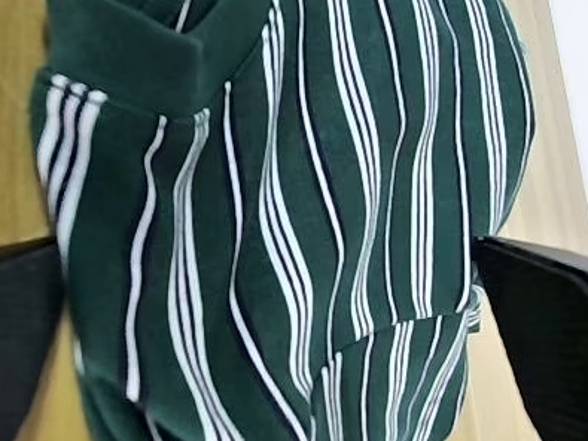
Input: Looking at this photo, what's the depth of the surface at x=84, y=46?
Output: Around 7.9 cm.
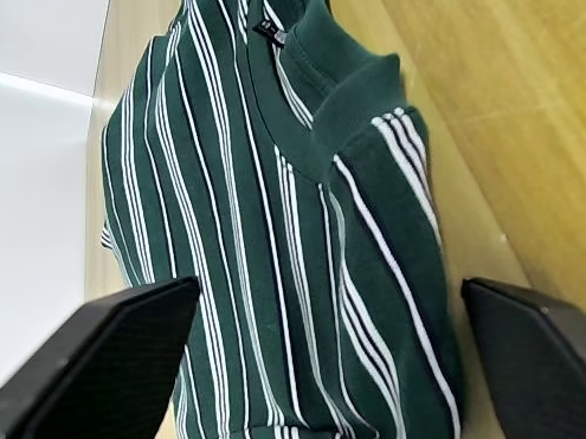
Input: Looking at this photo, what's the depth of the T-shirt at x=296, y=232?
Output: Around 13.5 cm.
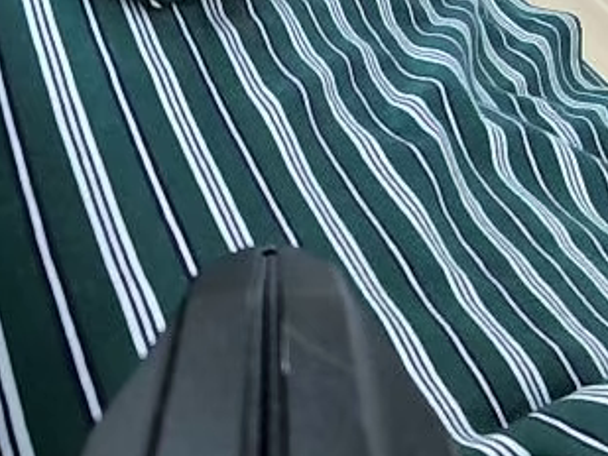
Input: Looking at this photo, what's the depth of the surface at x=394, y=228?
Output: Around 23.4 cm.
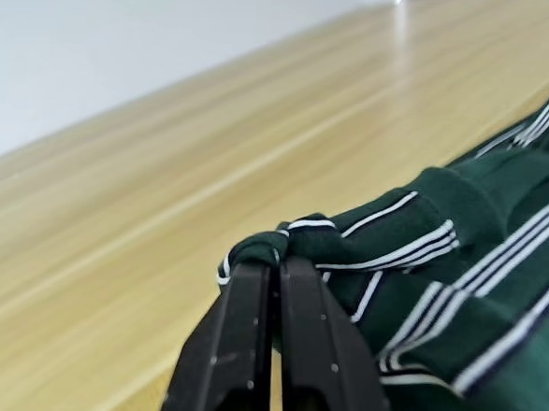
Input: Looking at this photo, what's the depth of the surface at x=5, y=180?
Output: Around 38.5 cm.
